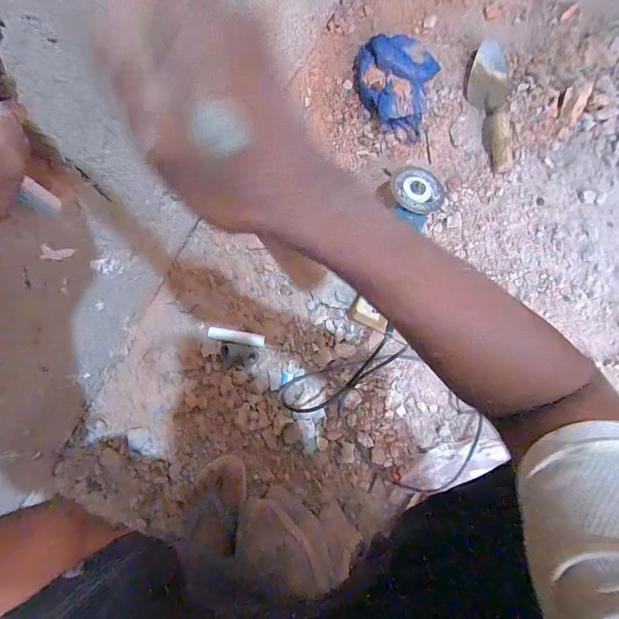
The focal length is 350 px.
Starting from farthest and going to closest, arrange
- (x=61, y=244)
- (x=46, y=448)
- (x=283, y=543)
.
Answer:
(x=46, y=448), (x=283, y=543), (x=61, y=244)

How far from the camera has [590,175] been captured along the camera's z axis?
736mm

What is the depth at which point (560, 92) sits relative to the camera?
0.73m

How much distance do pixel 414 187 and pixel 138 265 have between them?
0.51 meters

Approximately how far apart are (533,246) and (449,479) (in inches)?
18.97

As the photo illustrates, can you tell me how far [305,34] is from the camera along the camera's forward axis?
0.69 metres

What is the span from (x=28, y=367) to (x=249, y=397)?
0.33 m

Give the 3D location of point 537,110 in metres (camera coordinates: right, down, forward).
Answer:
(0.485, -0.424, 0.745)

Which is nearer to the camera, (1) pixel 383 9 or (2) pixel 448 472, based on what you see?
(2) pixel 448 472

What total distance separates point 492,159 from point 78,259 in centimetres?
78.6

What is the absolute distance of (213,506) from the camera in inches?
24.47

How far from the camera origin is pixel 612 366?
0.64 m

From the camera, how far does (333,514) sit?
24.58 inches

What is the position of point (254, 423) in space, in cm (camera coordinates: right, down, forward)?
(-10.1, 21.2, 64.9)

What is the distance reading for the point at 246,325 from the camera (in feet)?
2.17

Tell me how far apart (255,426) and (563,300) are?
0.64 m

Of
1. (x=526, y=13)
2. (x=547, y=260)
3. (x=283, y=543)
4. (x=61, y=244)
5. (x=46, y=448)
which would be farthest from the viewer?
(x=526, y=13)

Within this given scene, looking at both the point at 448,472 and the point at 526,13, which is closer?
the point at 448,472

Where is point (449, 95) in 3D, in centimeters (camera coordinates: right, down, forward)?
(31.2, -47.8, 78.2)

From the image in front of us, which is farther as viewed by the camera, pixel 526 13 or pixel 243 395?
pixel 526 13

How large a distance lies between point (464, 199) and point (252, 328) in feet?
1.66

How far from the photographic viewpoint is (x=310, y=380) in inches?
26.35

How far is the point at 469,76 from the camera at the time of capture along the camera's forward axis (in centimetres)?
76.9
